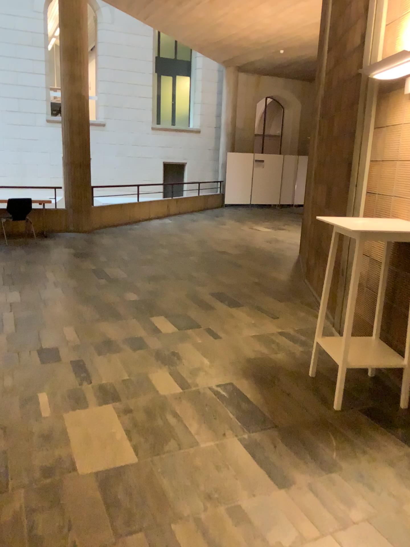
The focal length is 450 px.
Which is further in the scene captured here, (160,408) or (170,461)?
(160,408)

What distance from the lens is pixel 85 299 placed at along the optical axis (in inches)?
194

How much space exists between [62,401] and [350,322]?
6.13ft

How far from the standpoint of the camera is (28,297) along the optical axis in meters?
4.90

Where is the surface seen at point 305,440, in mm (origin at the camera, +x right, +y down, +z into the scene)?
(563, 952, 2570)

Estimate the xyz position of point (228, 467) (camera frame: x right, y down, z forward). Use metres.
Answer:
(0.12, 1.00, 2.32)

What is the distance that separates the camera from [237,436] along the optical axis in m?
2.59

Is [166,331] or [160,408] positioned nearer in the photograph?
[160,408]

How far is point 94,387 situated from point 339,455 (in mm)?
1612

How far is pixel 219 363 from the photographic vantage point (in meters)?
3.55

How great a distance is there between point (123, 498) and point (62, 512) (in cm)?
27

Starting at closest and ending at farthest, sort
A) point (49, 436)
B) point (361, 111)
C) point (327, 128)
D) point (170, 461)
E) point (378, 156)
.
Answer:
1. point (170, 461)
2. point (49, 436)
3. point (378, 156)
4. point (361, 111)
5. point (327, 128)

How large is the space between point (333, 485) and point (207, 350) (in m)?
1.72

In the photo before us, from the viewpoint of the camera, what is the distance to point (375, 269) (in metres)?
3.53

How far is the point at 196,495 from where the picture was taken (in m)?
2.12

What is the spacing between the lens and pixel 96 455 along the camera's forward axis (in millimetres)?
2361

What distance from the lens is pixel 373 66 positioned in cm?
354

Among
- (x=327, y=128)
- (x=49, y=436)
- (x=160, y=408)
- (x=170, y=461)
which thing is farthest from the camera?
(x=327, y=128)

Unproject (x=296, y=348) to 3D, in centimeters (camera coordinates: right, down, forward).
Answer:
(78, 65, 389)

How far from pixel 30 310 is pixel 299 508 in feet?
11.0

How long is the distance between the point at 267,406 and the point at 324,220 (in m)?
1.27

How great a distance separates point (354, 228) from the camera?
2.77 m

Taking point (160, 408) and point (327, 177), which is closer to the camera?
point (160, 408)
